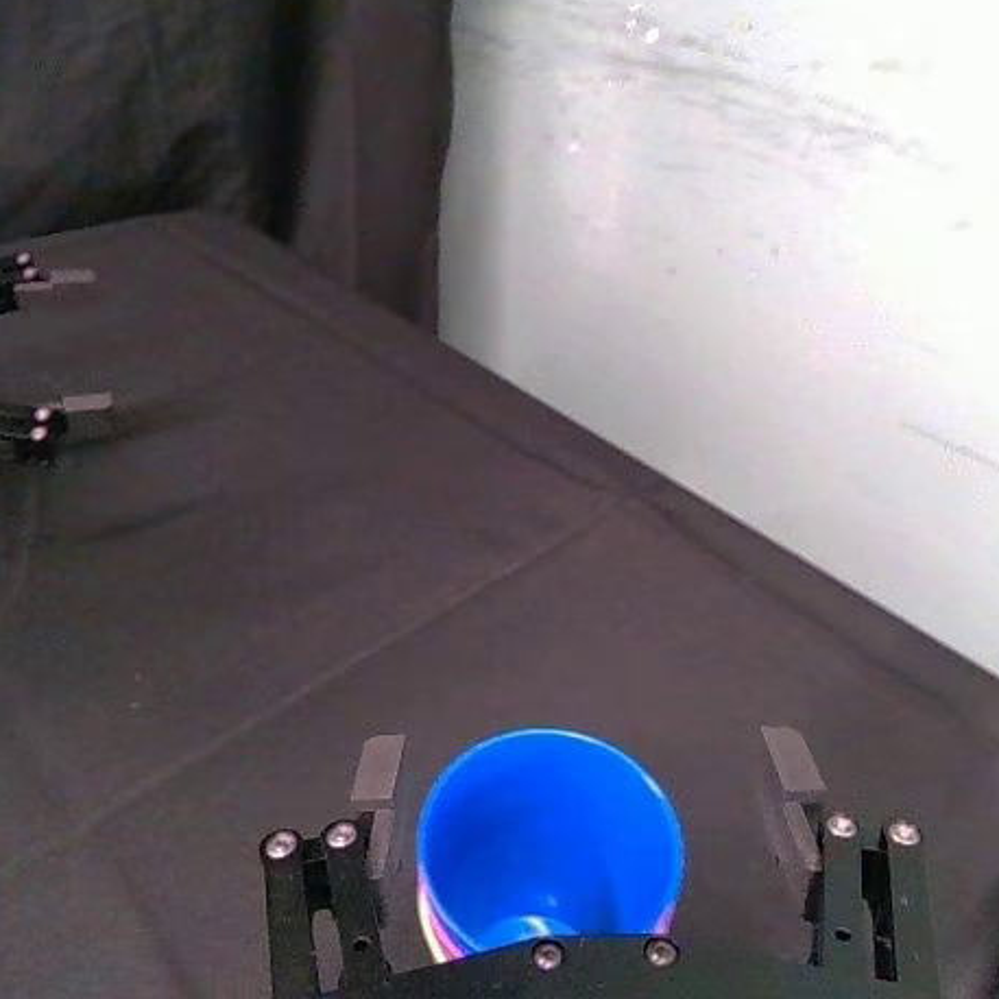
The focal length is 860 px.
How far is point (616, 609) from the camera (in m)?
0.42
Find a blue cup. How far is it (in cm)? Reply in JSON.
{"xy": [550, 836], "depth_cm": 25.3}
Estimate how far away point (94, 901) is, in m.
0.29
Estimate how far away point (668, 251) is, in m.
0.78
